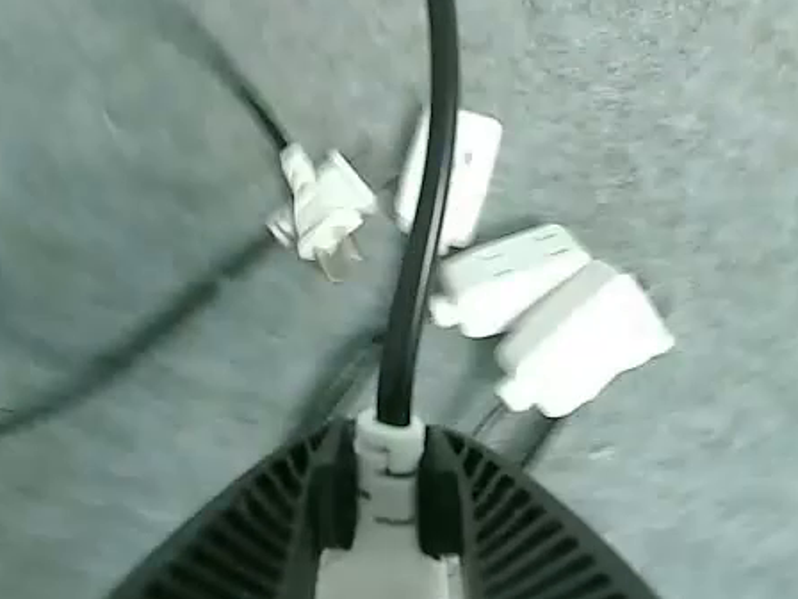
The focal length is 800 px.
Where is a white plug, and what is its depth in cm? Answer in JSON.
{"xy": [490, 282], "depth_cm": 27.5}
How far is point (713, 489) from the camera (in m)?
0.281
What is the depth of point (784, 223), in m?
0.315
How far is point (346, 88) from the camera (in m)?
0.322
